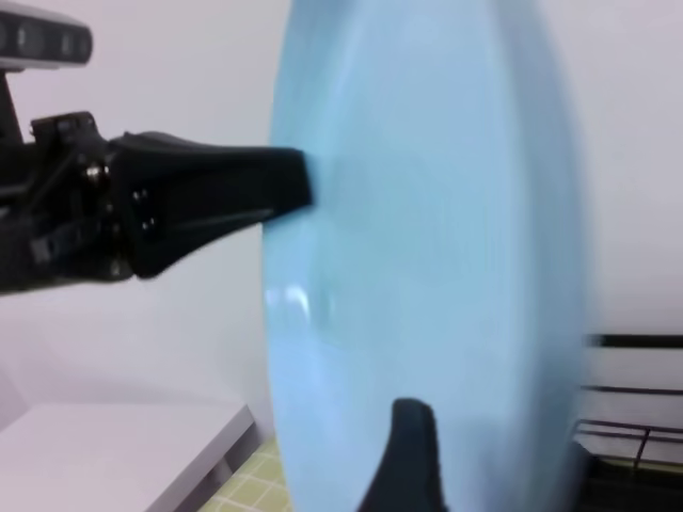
(1) Is it the surface at (242, 355) or the surface at (95, 388) that's closer to the camera? Use a full sentence.
Solution: Between the surface at (242, 355) and the surface at (95, 388), the one closer to the camera is the surface at (242, 355).
(2) Estimate the camera's range to the surface at (575, 115). No need to be exact. Use a full sentence.
Solution: In this image, the depth of the surface at (575, 115) is roughly 18 inches.
(3) For this image, determine the depth of the surface at (646, 164). No need to be exact. Use a full sentence.
Solution: The range from the camera to the surface at (646, 164) is 18 inches.
(4) closest to cam between the surface at (157, 82) and the surface at (67, 442)? Use a full sentence.
Solution: Between the surface at (157, 82) and the surface at (67, 442), the one more in the foreground is the surface at (157, 82).
